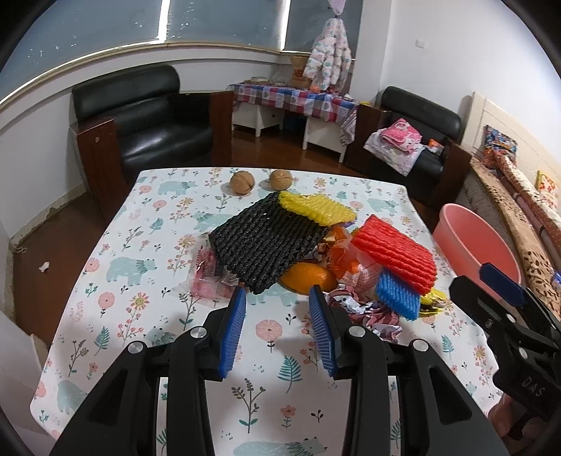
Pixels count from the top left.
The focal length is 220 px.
For this image, determine the depth of the trash heaped mid-table at (116, 239). In cm, please.
The trash heaped mid-table at (116, 239) sits about 22.5 centimeters away.

In this picture, how far from the camera is pixel (230, 252) in cm?
Estimated at 18.9 centimeters.

Depth to pixel (335, 363), please. In cm, please.
I'd estimate 6.5 centimeters.

I need to know: is pixel (395, 264) nearer the camera than pixel (270, 213) is? (yes/no)
yes

How much distance lies between pixel (270, 213) and the trash heaped mid-table at (116, 239), point to point in cm?
They're about 20.7 centimeters apart.

What's the z-distance of pixel (242, 217) from the camera in cm?
That's 21.0 centimeters.

I want to know how far pixel (117, 168) is from the camera. In cm, please.
71.6 centimeters, roughly.

How far is pixel (339, 179) from me, looking through this camera in cm?
Roughly 37.3 centimeters.

